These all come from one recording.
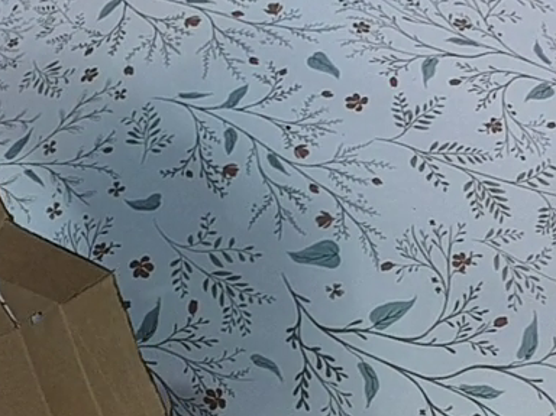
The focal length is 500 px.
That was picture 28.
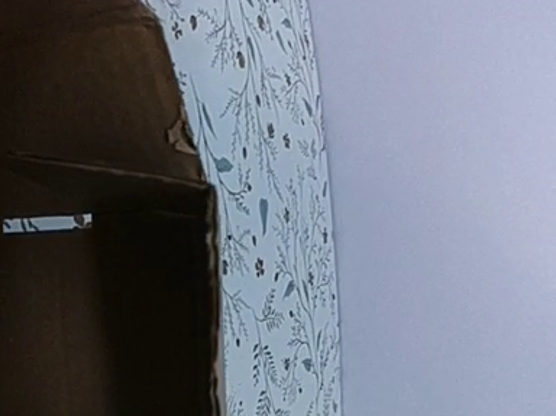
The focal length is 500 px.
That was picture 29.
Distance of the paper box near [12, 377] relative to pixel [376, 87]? about 54.5 centimetres
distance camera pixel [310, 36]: about 60.1 centimetres
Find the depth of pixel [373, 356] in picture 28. about 29.4 centimetres
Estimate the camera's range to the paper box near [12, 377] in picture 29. about 13.3 centimetres
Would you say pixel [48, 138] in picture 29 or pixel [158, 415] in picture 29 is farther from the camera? pixel [158, 415] in picture 29
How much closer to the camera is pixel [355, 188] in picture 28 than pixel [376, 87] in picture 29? 25.2 centimetres
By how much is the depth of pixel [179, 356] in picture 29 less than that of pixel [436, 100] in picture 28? 24.3 centimetres
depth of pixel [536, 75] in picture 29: about 52.4 centimetres
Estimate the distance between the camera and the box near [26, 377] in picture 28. about 29.3 centimetres
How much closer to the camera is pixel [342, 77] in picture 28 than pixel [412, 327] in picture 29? 20.8 centimetres
